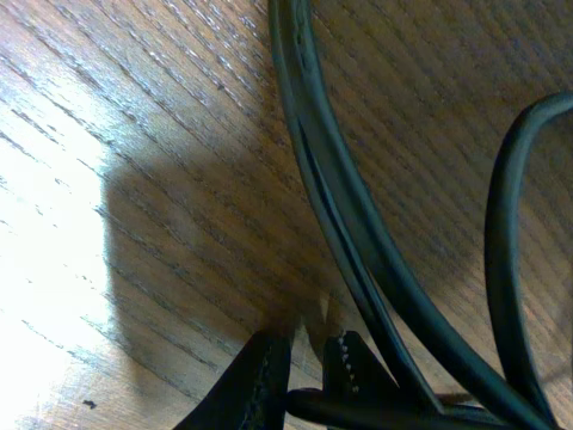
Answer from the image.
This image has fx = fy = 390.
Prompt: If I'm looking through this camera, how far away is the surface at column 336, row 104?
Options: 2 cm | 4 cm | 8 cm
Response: 8 cm

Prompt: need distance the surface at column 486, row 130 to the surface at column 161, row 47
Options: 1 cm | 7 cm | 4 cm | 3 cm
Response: 7 cm

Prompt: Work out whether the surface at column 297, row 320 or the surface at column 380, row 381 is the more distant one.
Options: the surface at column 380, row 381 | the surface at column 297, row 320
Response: the surface at column 297, row 320

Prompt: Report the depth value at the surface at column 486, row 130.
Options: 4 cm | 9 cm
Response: 9 cm

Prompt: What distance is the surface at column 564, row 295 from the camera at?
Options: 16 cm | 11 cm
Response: 11 cm

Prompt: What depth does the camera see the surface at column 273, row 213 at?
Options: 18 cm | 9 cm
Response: 9 cm

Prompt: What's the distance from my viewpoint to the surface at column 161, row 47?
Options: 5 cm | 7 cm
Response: 7 cm

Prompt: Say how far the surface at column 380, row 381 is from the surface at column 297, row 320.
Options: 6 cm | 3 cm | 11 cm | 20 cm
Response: 3 cm

